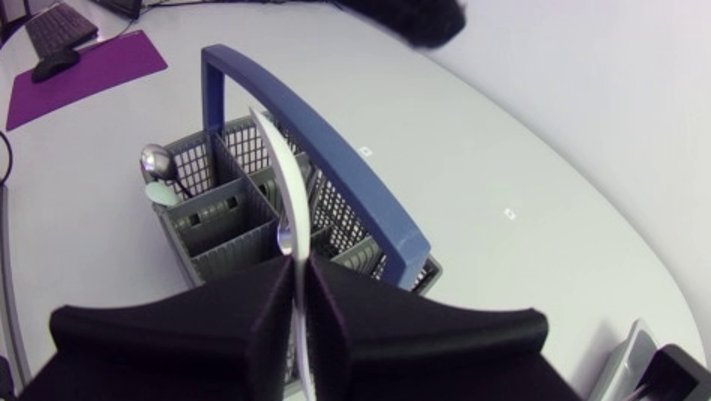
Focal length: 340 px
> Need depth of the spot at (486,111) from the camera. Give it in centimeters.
64.4
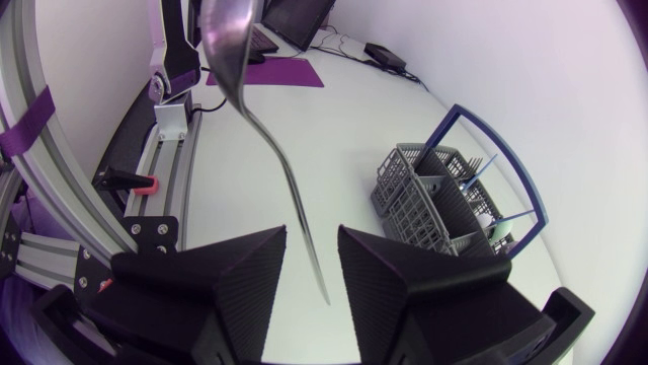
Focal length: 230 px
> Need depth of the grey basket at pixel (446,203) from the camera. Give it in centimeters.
30.3
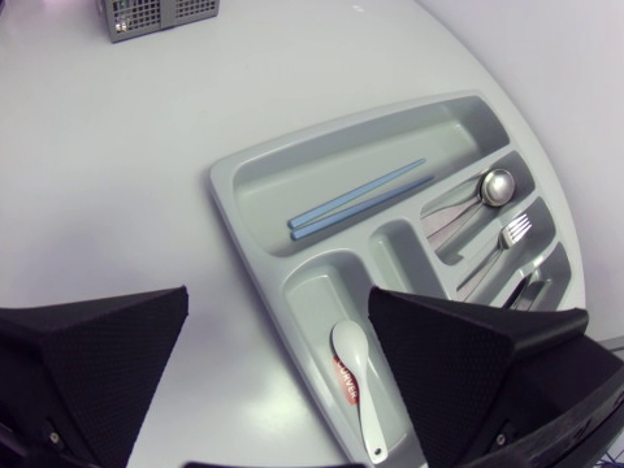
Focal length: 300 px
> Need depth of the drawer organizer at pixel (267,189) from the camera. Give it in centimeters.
23.3
